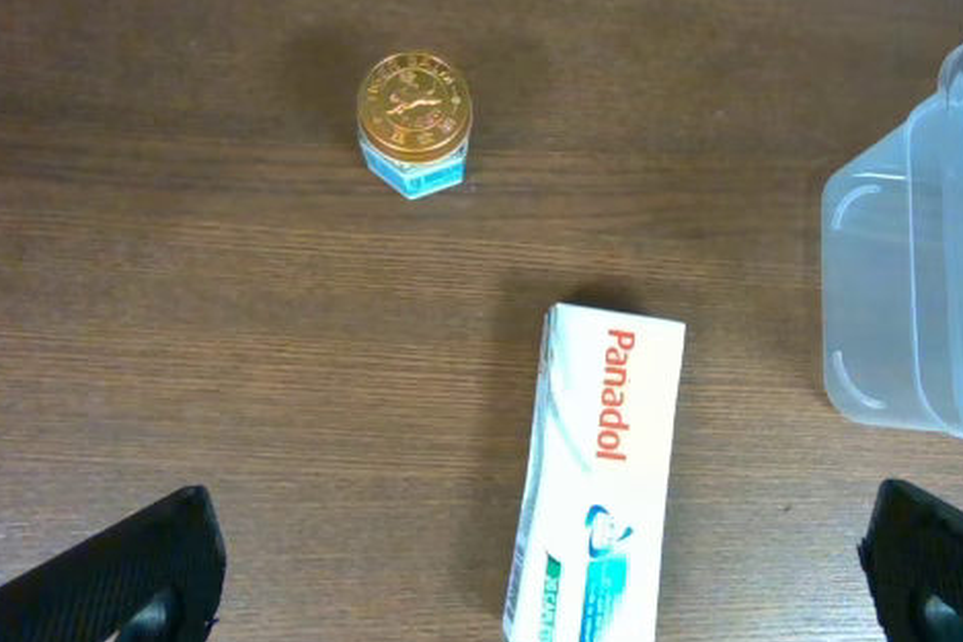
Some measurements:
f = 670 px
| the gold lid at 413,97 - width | 0.039 meters. |
